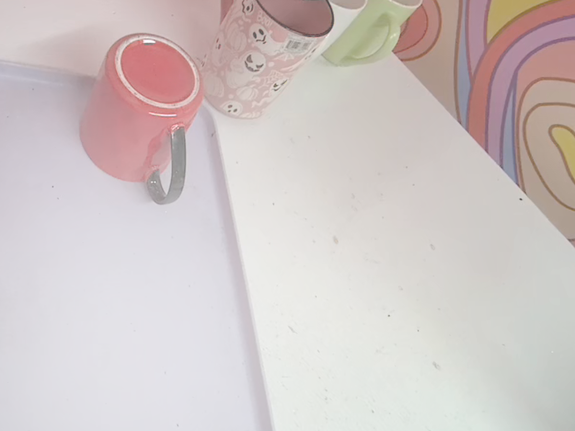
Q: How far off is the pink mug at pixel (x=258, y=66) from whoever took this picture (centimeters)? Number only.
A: 44.9
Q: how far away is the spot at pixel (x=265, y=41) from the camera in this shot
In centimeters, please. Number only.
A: 43.0
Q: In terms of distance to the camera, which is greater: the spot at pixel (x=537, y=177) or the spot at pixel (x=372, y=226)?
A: spot at pixel (x=537, y=177)
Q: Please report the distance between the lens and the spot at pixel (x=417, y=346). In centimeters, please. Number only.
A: 50.7
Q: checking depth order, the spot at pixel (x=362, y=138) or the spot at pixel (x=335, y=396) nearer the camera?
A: spot at pixel (x=335, y=396)
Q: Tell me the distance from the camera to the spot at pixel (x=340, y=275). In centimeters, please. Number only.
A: 49.4
